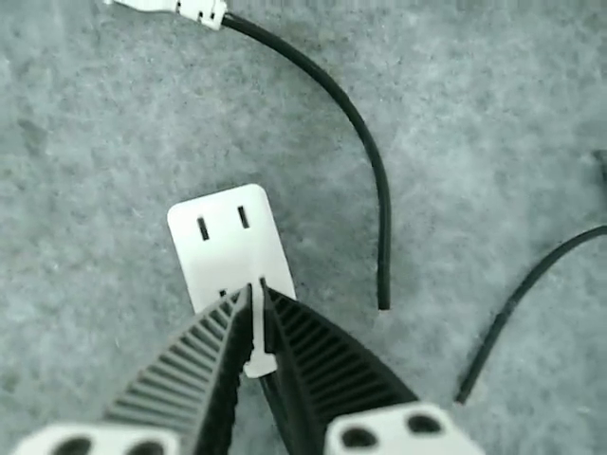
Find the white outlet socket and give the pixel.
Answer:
(223, 238)

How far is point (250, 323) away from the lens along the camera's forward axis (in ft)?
0.392

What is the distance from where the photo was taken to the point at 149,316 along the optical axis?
146mm

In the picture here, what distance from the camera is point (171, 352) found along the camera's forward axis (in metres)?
0.096

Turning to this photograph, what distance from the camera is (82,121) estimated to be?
0.450 ft

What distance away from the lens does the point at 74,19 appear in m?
0.134

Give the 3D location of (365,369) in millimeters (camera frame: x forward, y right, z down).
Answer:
(92, 15, 31)

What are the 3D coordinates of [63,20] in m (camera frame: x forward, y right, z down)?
(0.134, -0.071, -0.064)

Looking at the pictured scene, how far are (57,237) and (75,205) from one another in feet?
0.039

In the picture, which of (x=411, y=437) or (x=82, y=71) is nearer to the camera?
(x=411, y=437)

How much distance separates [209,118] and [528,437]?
0.177 m

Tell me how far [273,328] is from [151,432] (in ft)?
0.151

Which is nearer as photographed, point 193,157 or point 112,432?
point 112,432

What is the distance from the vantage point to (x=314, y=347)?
99 millimetres

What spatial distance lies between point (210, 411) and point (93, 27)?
120 mm

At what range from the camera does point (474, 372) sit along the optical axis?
16.9cm

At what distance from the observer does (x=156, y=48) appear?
0.455 feet

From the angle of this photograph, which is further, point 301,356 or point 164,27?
point 164,27
